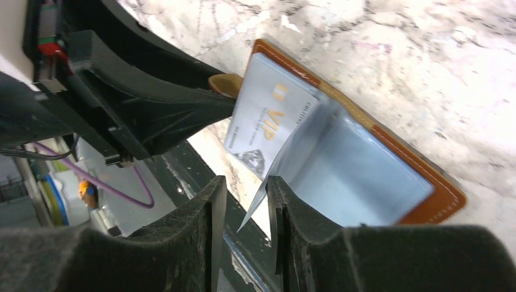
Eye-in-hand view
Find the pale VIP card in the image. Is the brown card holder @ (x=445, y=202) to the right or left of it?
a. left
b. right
b.
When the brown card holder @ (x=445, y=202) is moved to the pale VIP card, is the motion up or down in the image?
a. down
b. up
b.
